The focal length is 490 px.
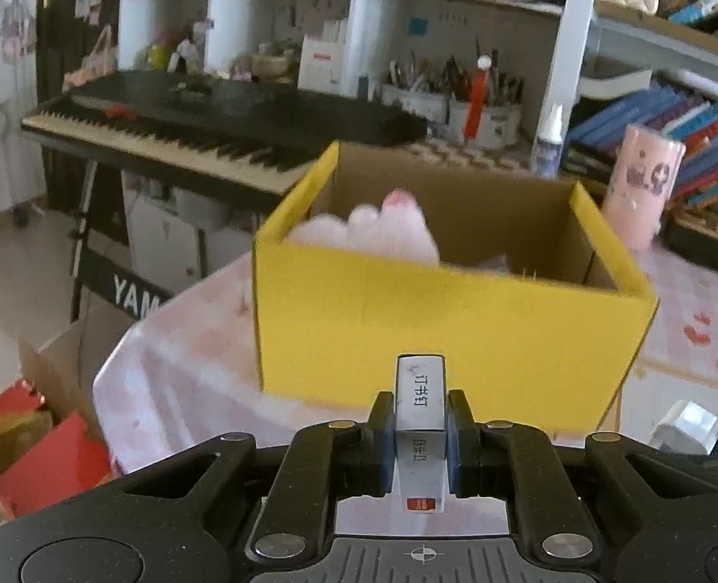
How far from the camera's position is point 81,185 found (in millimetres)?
1964

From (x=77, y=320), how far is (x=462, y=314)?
4.366 ft

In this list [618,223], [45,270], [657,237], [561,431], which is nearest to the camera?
[561,431]

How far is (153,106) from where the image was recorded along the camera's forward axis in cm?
89.2

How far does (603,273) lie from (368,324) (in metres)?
0.181

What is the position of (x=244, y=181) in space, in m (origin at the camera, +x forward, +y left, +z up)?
(0.640, 0.157, 0.147)

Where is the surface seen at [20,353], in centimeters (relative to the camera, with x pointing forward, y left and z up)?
(93.1, 79.0, -14.2)

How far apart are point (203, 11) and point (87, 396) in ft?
3.453

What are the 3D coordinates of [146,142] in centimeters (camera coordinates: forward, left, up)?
(76.5, 37.3, 25.1)

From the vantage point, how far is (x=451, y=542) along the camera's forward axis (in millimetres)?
60

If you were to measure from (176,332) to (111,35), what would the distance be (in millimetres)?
1658

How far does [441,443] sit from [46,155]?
8.634 feet

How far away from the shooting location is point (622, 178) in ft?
1.849

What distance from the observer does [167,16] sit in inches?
47.62

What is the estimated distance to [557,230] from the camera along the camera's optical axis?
0.443m

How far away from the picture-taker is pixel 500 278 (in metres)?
0.253

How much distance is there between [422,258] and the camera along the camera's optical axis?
304mm

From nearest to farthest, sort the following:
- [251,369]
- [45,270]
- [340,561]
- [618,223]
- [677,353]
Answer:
[340,561], [251,369], [677,353], [618,223], [45,270]

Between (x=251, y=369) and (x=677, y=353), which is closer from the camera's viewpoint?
(x=251, y=369)

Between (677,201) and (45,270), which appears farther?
(45,270)

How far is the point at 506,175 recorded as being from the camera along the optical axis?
16.90 inches

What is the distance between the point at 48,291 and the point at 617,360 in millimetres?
1903

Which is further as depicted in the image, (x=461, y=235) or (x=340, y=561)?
(x=461, y=235)
